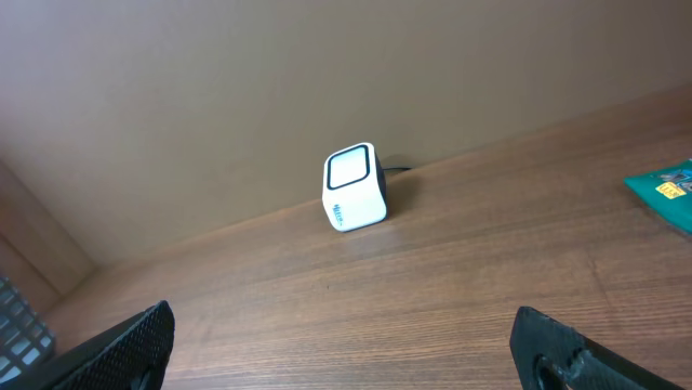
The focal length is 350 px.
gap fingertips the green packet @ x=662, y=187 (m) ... 0.374
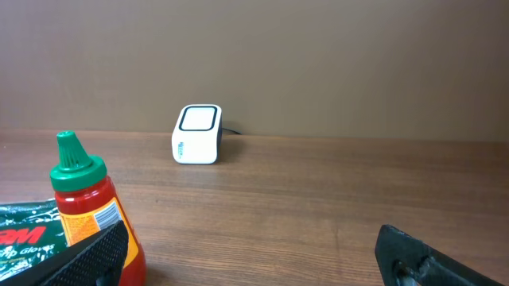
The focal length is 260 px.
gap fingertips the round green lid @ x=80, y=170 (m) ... 0.181
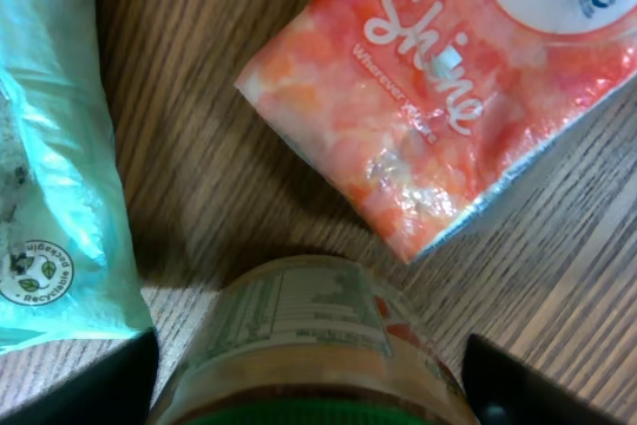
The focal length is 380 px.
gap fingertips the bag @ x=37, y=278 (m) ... 0.065
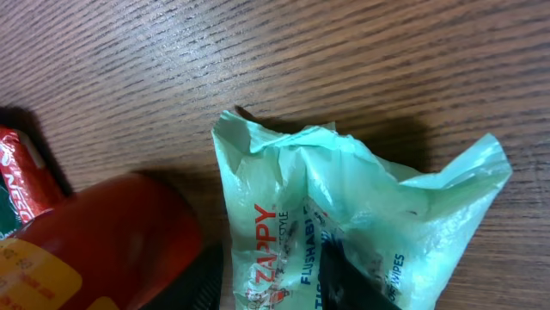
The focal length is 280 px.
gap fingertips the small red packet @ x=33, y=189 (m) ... 0.136
